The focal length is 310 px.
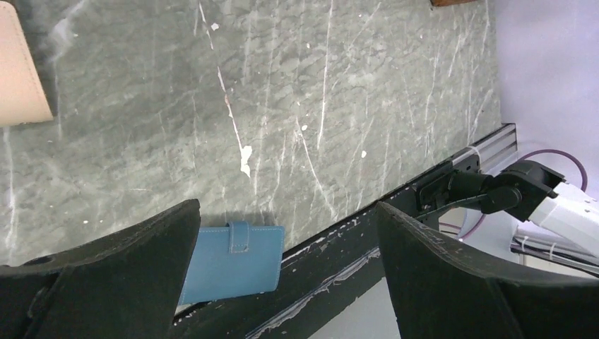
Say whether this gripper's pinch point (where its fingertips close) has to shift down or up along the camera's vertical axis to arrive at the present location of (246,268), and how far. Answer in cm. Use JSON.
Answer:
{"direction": "down", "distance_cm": 8.2}

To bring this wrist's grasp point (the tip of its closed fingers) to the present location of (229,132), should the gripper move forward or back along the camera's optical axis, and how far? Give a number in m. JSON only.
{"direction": "forward", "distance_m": 0.161}

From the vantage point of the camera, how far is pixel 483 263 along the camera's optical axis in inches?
2.94

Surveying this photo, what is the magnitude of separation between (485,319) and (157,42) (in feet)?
0.975

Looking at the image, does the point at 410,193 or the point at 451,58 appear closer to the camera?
the point at 410,193

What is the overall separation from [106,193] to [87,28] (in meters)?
0.131

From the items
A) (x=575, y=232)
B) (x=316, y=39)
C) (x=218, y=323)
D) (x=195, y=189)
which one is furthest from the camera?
(x=575, y=232)

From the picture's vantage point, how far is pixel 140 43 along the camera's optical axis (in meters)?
0.258

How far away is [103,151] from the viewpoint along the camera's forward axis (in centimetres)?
25.0

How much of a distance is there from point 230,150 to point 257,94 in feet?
0.215

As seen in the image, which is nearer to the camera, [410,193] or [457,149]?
[410,193]

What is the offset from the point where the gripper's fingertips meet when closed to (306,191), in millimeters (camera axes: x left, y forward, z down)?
(-15, 223, 6)

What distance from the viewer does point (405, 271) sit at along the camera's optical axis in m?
0.107

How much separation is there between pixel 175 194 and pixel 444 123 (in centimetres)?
45.7

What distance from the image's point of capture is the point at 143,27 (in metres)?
0.258

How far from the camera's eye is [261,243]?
0.316m

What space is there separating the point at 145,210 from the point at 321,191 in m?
0.201

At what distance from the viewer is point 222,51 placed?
0.979 ft

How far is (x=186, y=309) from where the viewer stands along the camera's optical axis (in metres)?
0.303

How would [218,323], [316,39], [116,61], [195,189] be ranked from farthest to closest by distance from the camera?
1. [316,39]
2. [218,323]
3. [195,189]
4. [116,61]

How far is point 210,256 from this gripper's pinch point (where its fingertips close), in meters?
0.172

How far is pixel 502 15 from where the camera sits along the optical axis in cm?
61.7

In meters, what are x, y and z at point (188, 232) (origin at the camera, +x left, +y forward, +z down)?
(0.049, 0.135, 0.027)

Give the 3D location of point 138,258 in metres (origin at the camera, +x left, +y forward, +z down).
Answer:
(0.049, 0.094, 0.027)

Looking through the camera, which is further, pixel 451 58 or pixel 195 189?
pixel 451 58

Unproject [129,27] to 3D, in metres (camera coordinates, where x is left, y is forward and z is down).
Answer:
(0.141, 0.252, -0.121)

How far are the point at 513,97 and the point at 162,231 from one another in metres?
0.793
